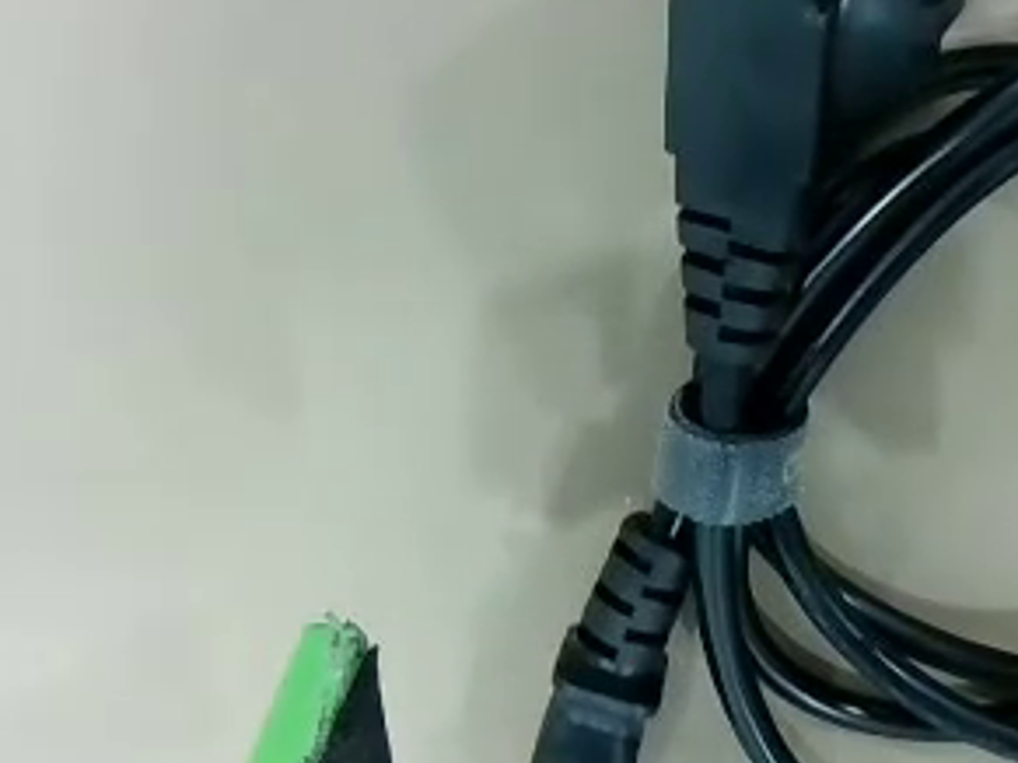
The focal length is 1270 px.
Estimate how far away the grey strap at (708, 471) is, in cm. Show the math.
Physical size ≈ 1.9 cm
Endpoints: (659, 463), (797, 486)
Apparent size = √((797 − 659)² + (486 − 463)²) = 140 px
Distance from the camera = focal length × physical size / apparent size = 1270 × 1.9 / 140 = 17.2 cm
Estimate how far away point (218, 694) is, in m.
0.202
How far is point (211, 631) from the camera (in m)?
0.199
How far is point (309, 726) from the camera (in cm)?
11.6
